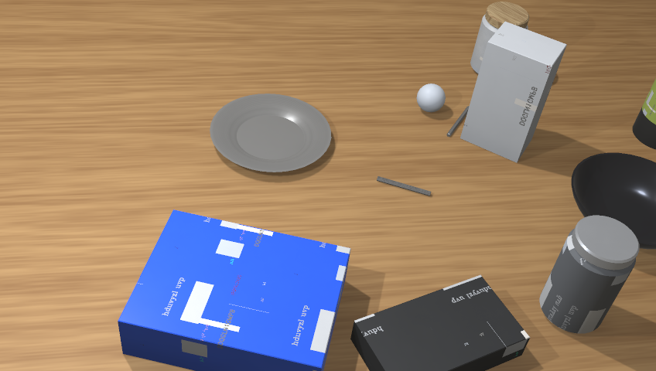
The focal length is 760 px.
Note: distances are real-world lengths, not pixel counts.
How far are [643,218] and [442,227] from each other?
0.921ft

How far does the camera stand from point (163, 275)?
2.661 ft

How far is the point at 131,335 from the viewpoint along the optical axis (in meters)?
0.778

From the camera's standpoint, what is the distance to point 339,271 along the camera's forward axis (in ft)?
2.751

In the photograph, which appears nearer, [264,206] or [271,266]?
[271,266]

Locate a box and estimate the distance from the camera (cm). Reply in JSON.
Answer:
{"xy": [511, 90], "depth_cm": 102.7}

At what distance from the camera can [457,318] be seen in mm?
838

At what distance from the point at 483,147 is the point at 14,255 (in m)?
0.642

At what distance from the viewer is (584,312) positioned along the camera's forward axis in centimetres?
85.0

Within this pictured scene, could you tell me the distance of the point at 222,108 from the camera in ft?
3.580

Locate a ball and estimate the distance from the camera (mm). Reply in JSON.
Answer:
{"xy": [431, 97], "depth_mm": 1126}

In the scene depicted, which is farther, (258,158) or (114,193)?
(258,158)

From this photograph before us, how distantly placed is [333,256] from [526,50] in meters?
0.385

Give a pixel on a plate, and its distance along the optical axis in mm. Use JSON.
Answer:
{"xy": [270, 132], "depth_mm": 1081}

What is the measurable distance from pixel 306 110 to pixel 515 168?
31.0 cm

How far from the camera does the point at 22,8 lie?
1.250 metres

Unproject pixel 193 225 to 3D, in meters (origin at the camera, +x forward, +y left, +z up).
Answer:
(0.866, 0.153, -0.045)

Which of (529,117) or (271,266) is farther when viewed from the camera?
(529,117)

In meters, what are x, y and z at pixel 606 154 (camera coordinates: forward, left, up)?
(1.057, -0.385, 0.042)

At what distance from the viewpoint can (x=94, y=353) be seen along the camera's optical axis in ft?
2.635
